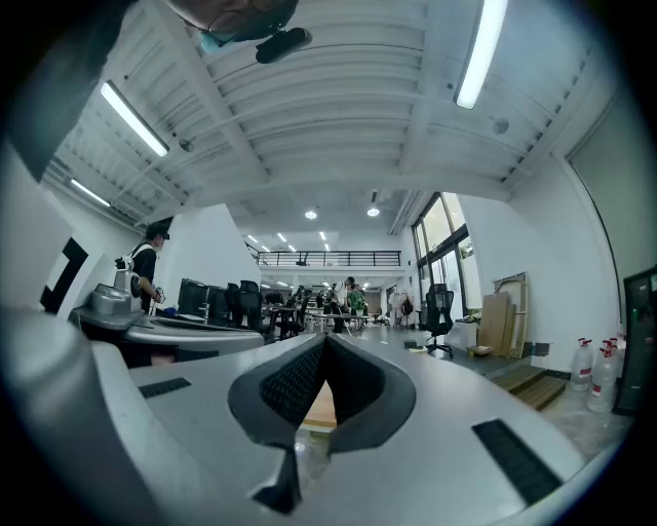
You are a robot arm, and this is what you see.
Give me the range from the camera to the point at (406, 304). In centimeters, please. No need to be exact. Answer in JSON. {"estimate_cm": 529}
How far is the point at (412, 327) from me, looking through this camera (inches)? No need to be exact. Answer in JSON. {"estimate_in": 198}
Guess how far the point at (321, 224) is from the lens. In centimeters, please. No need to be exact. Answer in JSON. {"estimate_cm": 582}
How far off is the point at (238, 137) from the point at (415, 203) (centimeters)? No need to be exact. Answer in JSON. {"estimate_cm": 568}
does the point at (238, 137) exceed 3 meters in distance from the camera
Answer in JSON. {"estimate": false}
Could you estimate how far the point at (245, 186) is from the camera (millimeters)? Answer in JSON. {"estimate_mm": 2049}
